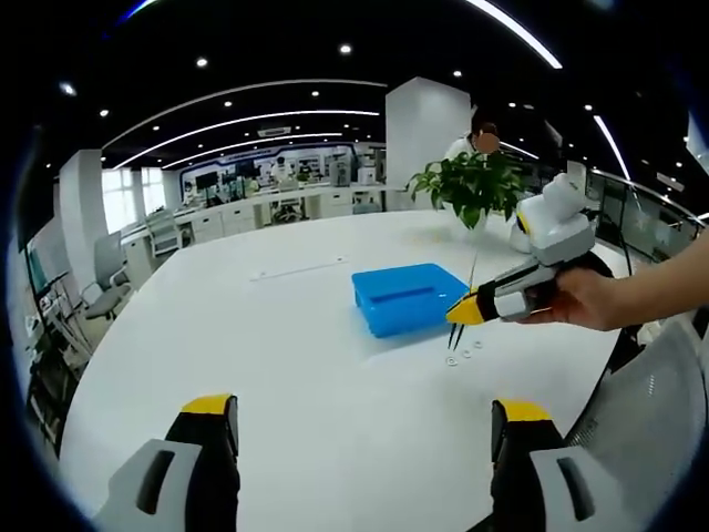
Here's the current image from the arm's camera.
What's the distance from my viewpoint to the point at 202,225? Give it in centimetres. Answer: 198.8 centimetres
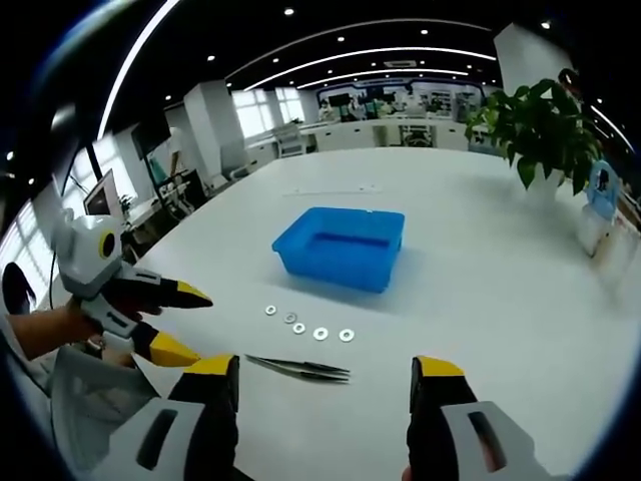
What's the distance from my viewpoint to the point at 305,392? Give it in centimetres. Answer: 17.7 centimetres
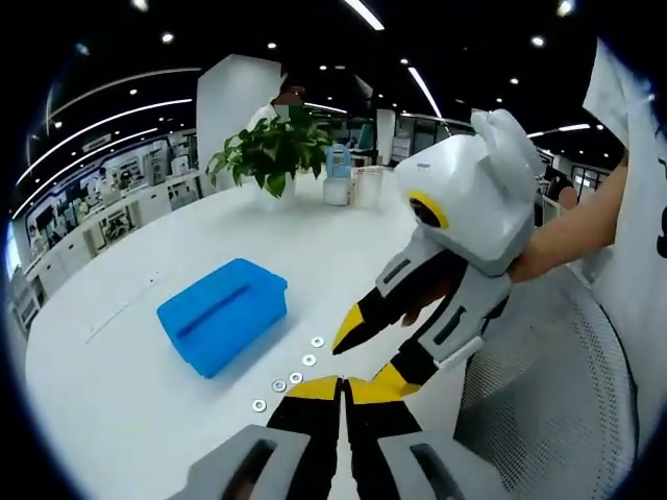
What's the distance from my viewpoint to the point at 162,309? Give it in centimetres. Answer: 21.9 centimetres
